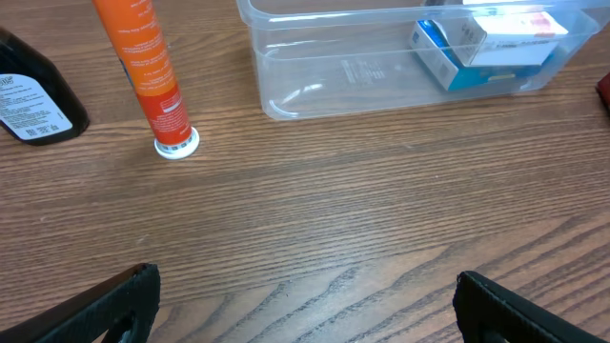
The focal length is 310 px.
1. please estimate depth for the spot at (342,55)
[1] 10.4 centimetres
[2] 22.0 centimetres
2
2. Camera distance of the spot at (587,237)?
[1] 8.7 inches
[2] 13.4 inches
1
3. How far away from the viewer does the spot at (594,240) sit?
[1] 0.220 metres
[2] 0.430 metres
1
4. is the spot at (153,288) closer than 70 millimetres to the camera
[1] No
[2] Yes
1
